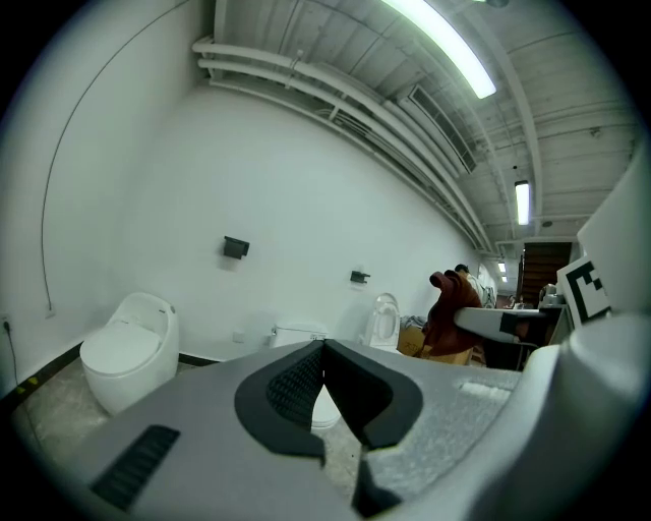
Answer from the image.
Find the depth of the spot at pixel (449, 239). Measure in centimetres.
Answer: 233.8 cm
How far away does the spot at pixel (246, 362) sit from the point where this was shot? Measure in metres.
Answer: 0.069 m
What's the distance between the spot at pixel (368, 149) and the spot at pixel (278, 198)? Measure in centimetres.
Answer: 117.6 cm
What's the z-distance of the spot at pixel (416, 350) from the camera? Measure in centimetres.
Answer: 141.1 cm
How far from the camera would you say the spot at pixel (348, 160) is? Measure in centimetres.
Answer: 143.0 cm
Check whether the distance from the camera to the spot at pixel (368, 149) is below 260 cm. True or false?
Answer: true
